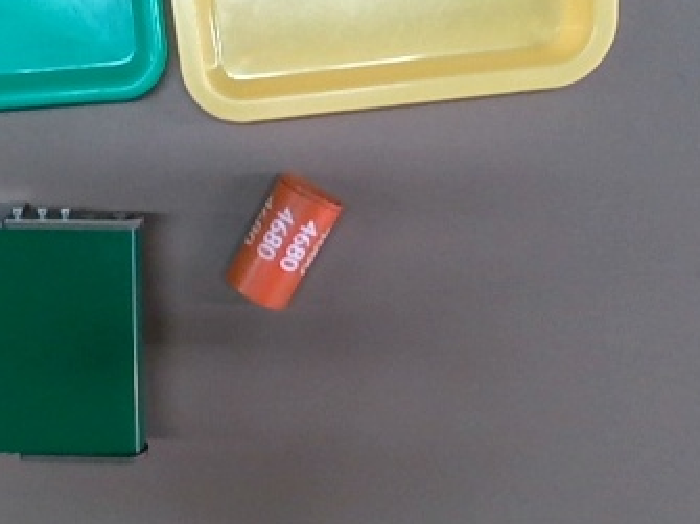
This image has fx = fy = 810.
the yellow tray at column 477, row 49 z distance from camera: 0.54 metres
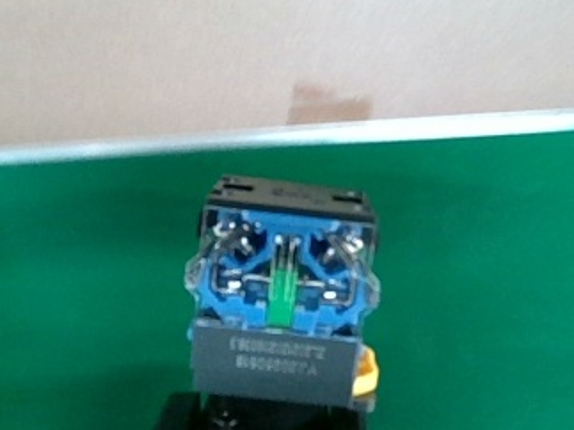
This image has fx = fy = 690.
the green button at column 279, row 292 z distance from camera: 0.13 metres
